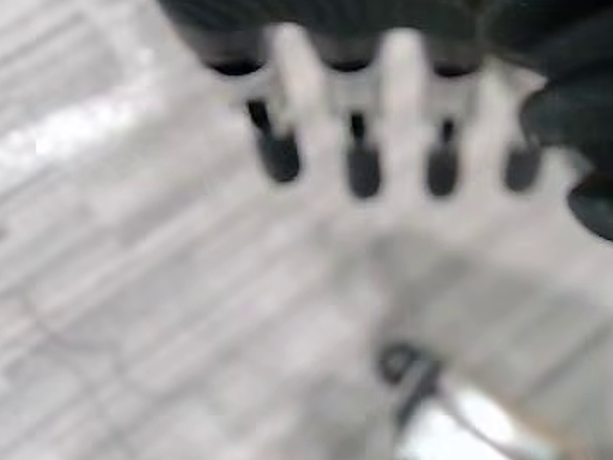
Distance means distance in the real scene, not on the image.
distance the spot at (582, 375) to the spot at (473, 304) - 14.4 centimeters
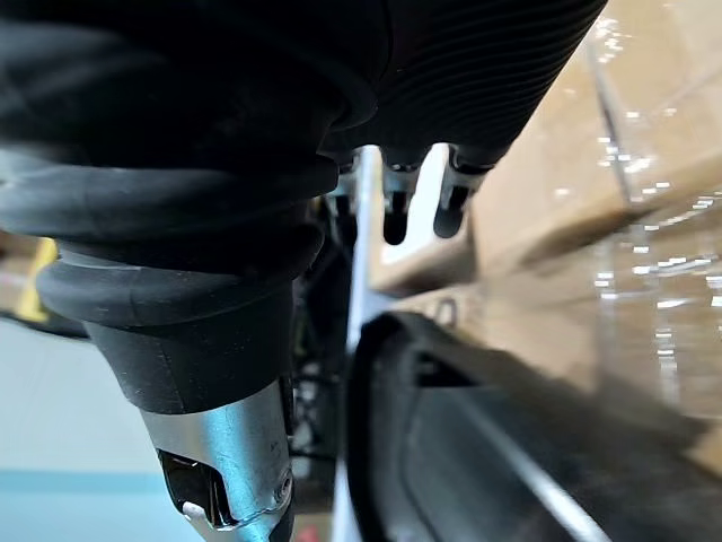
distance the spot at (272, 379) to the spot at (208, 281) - 3.1 centimeters
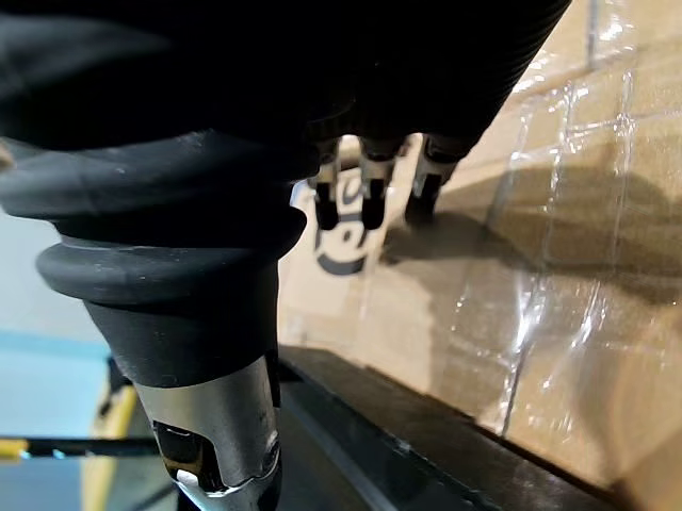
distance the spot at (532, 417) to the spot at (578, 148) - 9.6 centimeters
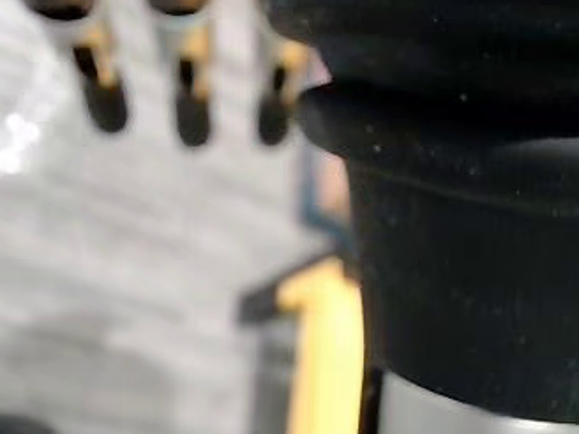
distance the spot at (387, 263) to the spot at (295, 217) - 71.4 centimeters
